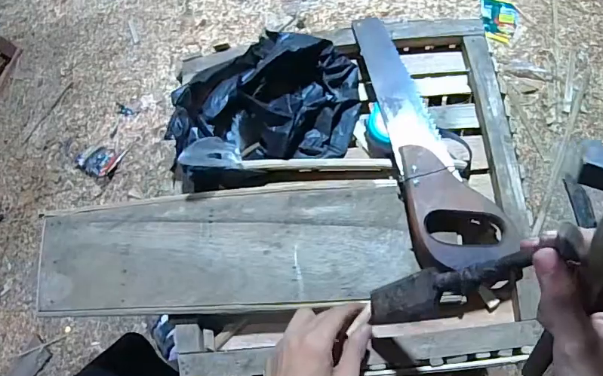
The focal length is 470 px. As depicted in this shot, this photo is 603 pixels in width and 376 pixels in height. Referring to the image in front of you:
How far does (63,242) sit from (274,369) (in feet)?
1.044

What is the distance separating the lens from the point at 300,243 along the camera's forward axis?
0.476 metres

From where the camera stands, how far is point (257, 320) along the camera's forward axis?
493 mm

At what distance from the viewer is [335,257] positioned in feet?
1.525

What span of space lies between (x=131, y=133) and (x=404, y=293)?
0.865 metres

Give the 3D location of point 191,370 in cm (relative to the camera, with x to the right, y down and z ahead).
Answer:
(-12.4, 18.9, 46.4)

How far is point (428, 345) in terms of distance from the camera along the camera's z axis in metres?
0.425

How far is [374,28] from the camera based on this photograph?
21.70 inches

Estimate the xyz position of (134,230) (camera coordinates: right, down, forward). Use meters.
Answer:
(-0.190, 0.040, 0.506)

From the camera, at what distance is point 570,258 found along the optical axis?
0.219 meters

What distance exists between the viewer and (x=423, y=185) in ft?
1.494

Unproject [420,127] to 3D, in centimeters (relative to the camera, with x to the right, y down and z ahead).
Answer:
(12.5, -6.8, 48.9)

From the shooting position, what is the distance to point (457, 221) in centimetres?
45.5

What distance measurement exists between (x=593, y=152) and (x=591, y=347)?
130mm

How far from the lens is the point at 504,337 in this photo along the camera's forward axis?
1.352ft

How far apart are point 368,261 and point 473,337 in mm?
130
